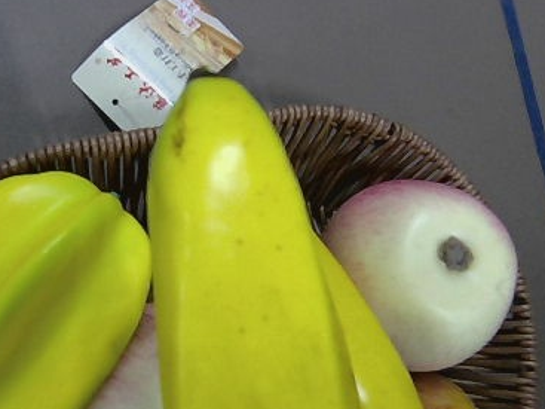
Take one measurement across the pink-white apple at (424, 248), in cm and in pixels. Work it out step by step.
Actual span ≈ 7.7 cm
Edge pixels: (381, 183), (486, 342)
Span in the image = sqrt((486 - 381)^2 + (342 - 183)^2) = 191 px
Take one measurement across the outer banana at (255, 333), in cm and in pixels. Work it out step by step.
Actual span ≈ 3.8 cm
Edge pixels: (160, 340), (339, 327)
Span in the image = sqrt((339 - 160)^2 + (340 - 327)^2) = 179 px
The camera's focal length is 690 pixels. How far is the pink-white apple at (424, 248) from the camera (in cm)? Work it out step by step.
Depth = focal length * actual span / span in the image = 690 * 7.7 / 191 = 27.8 cm
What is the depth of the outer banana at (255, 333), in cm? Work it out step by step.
Depth = focal length * actual span / span in the image = 690 * 3.8 / 179 = 14.6 cm
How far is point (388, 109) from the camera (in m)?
0.361
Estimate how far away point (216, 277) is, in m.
0.145
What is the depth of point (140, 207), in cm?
28.6
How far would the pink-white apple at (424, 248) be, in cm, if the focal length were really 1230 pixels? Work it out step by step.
Depth = focal length * actual span / span in the image = 1230 * 7.7 / 191 = 49.6 cm
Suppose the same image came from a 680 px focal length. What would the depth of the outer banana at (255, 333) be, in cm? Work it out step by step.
Depth = focal length * actual span / span in the image = 680 * 3.8 / 179 = 14.4 cm
